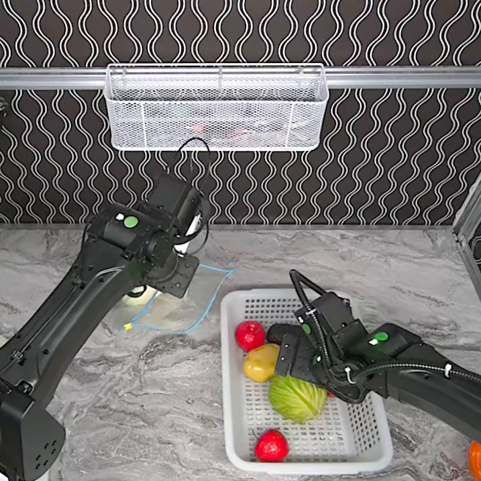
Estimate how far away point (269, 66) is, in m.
0.966
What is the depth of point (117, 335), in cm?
103.6
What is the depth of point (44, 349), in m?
0.487
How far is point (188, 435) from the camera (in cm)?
90.5
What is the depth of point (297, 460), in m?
0.869
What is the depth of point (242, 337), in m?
0.973
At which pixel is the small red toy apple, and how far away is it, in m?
(251, 335), 0.971 m
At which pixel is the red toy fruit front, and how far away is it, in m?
(271, 446), 0.831 m
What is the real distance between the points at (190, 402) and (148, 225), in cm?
48.5
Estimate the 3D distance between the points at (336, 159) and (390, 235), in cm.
24.3
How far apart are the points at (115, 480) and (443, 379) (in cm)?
56.7
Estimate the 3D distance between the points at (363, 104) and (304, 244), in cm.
33.9
